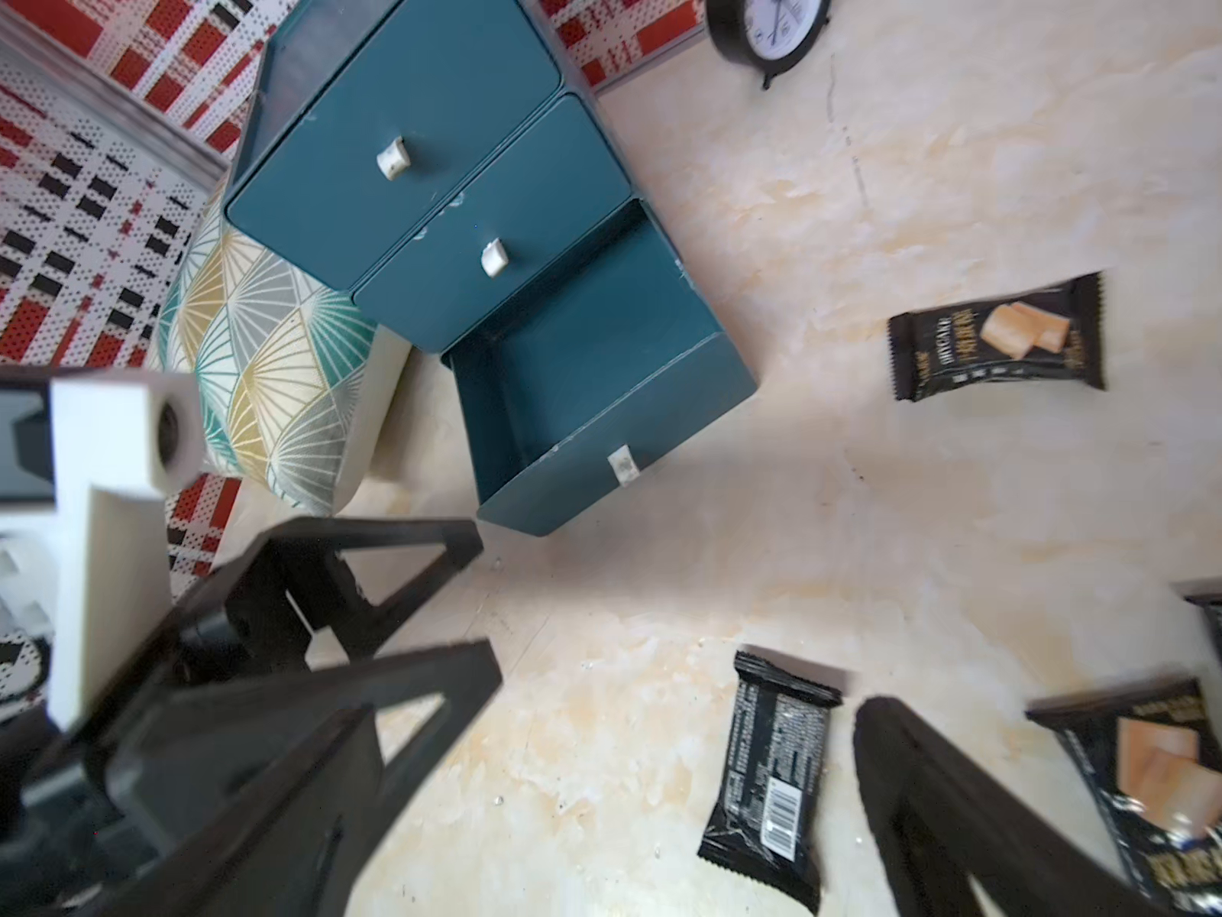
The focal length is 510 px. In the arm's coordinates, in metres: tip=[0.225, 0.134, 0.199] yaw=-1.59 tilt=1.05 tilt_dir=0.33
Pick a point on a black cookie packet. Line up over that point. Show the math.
Black cookie packet: at (1030, 335)
Spot straight below the gripper: (819, 746)
Offset right in the image ≈ 0.124 m
Offset up in the image ≈ 0.155 m
Image right, in the arm's axes = (cos(yaw), sin(yaw)) = (cos(-1.59), sin(-1.59)) = (-0.019, -1.000)
Image up, in the arm's axes = (-sin(yaw), cos(yaw)) = (1.000, -0.019)
Move = offset right × image right + offset up × image up = 0.124 × (-0.019, -1.000) + 0.155 × (1.000, -0.019) = (0.153, -0.127) m
Goal = tip + move = (0.225, 0.134) + (0.153, -0.127) = (0.378, 0.007) m
Length of the move = √(0.153² + (-0.127)²) = 0.199 m
Lined up before moving (within 0.02 m)? 0.199 ≥ 0.02, so no
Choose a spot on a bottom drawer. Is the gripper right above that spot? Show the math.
Bottom drawer: at (602, 364)
Spot straight below the gripper: (819, 746)
Offset right in the image ≈ -0.116 m
Offset up in the image ≈ 0.240 m
Image right, in the arm's axes = (cos(yaw), sin(yaw)) = (cos(-1.59), sin(-1.59)) = (-0.019, -1.000)
Image up, in the arm's axes = (-sin(yaw), cos(yaw)) = (1.000, -0.019)
Move = offset right × image right + offset up × image up = -0.116 × (-0.019, -1.000) + 0.240 × (1.000, -0.019) = (0.242, 0.111) m
Goal = tip + move = (0.225, 0.134) + (0.242, 0.111) = (0.467, 0.245) m
Length of the move = √(0.242² + 0.111²) = 0.266 m
Lined up (within 0.02 m)? 0.266 ≥ 0.02, so no
